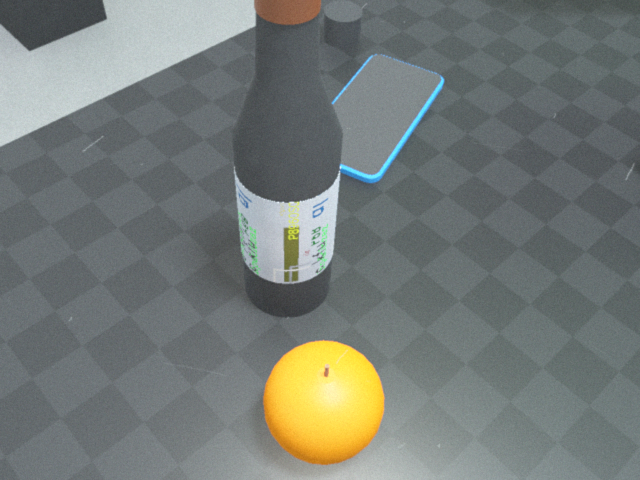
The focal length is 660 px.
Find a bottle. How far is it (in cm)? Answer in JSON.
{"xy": [287, 164], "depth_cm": 33.6}
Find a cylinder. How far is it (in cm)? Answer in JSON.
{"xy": [342, 24], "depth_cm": 62.0}
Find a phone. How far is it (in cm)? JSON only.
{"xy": [381, 113], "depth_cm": 56.9}
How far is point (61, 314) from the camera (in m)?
0.440
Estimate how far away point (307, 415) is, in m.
0.342
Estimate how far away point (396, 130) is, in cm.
55.6
